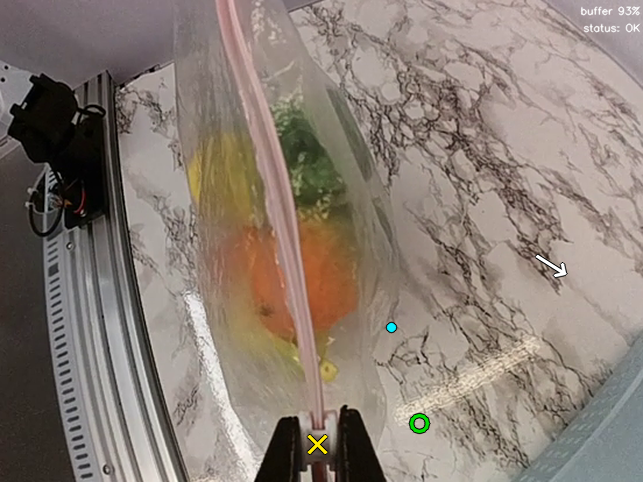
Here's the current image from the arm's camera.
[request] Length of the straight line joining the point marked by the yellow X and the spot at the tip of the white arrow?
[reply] 34.5 cm
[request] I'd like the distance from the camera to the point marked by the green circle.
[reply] 30.8 cm
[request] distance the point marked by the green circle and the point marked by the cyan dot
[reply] 8.8 cm
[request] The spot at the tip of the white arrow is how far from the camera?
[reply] 33.9 cm
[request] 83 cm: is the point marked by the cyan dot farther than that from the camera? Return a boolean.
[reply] false
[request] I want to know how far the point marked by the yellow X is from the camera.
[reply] 8.6 cm
